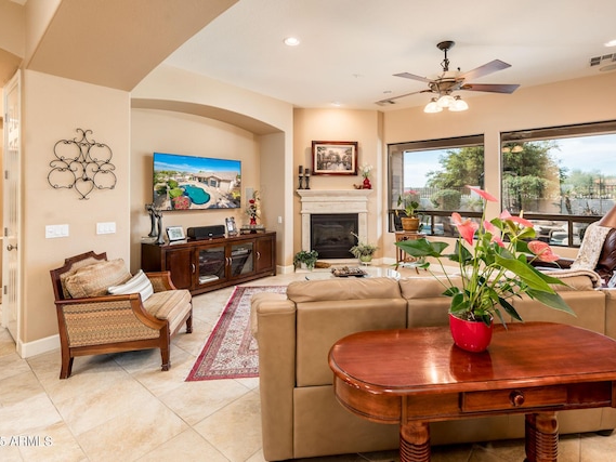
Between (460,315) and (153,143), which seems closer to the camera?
(460,315)

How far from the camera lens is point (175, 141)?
17.6 ft

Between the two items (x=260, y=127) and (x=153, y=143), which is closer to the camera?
(x=153, y=143)

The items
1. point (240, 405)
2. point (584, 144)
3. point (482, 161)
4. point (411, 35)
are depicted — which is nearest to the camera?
point (240, 405)

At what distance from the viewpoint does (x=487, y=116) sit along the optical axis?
575 centimetres

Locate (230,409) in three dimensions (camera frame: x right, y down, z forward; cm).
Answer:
(-51, 117, 228)

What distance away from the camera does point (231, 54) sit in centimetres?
420

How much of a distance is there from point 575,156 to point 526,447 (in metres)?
5.12

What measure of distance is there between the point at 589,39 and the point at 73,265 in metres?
5.68

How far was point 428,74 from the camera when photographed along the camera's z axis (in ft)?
15.8

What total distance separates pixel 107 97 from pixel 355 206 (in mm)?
4407

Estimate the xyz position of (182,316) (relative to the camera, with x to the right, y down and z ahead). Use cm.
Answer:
(-114, 78, 321)

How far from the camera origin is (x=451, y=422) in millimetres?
1768

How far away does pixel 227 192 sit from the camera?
596 cm

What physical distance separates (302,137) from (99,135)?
3776 millimetres

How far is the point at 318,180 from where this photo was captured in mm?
6681

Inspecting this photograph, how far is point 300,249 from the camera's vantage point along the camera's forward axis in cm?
663

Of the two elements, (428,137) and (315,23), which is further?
(428,137)

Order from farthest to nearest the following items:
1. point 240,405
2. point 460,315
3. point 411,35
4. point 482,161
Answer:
point 482,161 → point 411,35 → point 240,405 → point 460,315

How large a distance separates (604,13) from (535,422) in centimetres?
378

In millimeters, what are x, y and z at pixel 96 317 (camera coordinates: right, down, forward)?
(-1627, 670, 2741)

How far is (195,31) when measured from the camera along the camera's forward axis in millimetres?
2421

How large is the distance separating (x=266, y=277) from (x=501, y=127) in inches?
186
